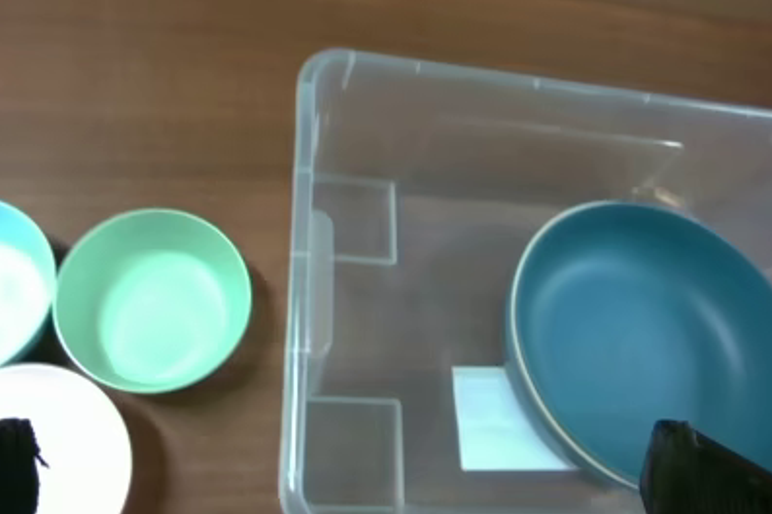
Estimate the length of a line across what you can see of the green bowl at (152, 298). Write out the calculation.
Actual size ≈ 11.9 cm
Edge pixels: (55, 301), (251, 301)
Size in the image = 251 - 55 = 196 px
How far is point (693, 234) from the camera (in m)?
0.45
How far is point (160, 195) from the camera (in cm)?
47.0
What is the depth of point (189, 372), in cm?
41.4
